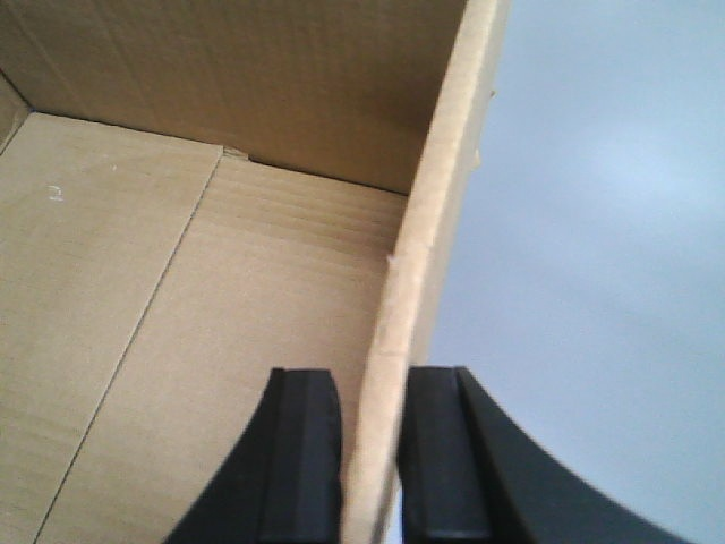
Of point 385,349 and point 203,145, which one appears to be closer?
point 385,349

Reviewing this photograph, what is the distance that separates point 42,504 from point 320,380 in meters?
0.248

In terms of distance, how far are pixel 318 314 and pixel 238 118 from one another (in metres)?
0.118

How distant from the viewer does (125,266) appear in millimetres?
319

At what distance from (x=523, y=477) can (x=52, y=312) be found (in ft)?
1.002

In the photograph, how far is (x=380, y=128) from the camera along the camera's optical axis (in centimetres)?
28.3

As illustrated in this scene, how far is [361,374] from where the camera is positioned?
29.8 cm

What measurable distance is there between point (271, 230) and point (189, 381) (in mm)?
95

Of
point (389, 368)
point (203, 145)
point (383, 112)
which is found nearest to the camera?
point (389, 368)

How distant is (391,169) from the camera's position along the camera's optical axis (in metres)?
0.316

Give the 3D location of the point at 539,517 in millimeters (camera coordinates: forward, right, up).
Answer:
(65, 20, -30)

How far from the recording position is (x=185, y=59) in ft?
0.903

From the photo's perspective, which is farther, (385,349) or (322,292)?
(322,292)

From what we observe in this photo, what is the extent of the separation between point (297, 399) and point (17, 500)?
0.840 ft

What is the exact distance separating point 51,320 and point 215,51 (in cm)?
17.2

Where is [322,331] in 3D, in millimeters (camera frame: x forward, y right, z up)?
(302, -21, -42)

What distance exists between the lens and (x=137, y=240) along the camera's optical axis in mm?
326

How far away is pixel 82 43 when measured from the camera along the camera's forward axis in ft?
0.954

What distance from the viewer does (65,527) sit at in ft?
0.873

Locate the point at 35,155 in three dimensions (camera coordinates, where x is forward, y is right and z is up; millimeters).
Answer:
(367, -212, 63)

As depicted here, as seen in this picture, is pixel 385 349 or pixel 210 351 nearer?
pixel 385 349

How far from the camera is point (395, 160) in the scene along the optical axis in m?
0.307

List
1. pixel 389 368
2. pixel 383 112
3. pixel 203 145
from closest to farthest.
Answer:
pixel 389 368
pixel 383 112
pixel 203 145
